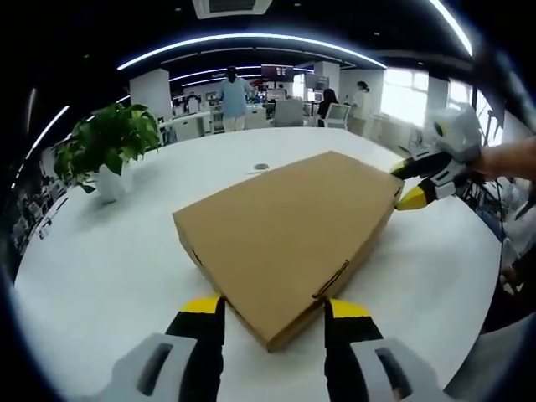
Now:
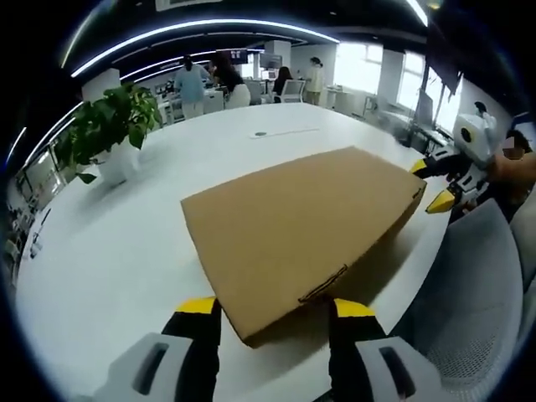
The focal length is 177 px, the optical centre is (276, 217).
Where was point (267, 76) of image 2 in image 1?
[313, 98]
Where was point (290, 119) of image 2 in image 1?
[312, 148]
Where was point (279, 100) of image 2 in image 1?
[322, 124]
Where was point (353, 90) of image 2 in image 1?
[400, 121]
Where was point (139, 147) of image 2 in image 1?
[119, 173]
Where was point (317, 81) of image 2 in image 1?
[364, 108]
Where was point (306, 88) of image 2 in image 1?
[352, 114]
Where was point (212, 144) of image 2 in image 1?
[203, 174]
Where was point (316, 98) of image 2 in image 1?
[362, 126]
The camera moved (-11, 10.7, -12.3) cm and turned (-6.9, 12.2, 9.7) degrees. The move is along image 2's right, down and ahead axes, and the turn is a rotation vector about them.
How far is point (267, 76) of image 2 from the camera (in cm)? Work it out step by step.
Same point in image 1: (313, 98)
Lens distortion: too large to triangulate
Depth by eye ~ 273.2 cm
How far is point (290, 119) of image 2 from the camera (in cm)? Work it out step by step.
Same point in image 1: (312, 148)
Lens distortion: too large to triangulate
Depth by eye ~ 71.1 cm
